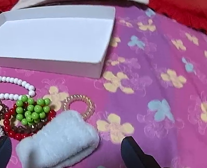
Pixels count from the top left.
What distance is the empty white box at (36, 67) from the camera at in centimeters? 24.7cm from the camera.
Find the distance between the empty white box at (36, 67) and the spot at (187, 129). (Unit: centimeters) Straight line: 24.8cm.
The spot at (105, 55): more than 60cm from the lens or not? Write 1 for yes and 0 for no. 0
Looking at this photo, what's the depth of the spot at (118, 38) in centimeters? It's roughly 32.0cm from the lens.
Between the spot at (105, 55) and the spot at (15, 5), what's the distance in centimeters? Roughly 39.3cm in a straight line.
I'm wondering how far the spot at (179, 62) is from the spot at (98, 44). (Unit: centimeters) Around 15.6cm.
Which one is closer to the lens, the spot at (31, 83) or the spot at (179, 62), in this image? It's the spot at (31, 83).
